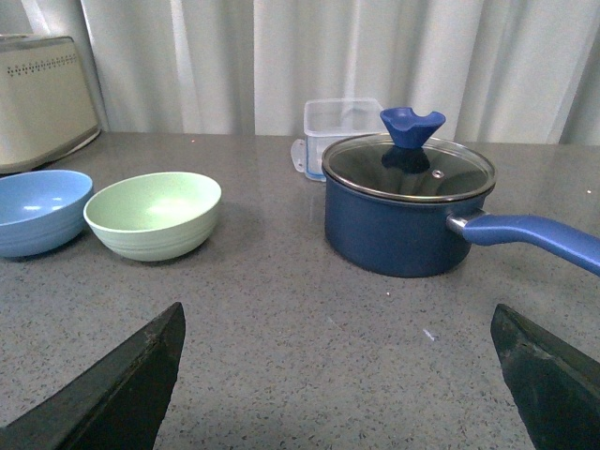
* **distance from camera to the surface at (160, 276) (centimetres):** 36.0
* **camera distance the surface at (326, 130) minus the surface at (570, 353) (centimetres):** 64.7
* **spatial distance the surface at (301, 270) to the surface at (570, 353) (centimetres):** 29.4
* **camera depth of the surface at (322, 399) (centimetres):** 24.5
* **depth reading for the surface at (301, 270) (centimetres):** 36.7
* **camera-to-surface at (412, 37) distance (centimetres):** 65.4
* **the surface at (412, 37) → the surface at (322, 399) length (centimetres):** 63.6
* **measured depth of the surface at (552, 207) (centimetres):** 48.6
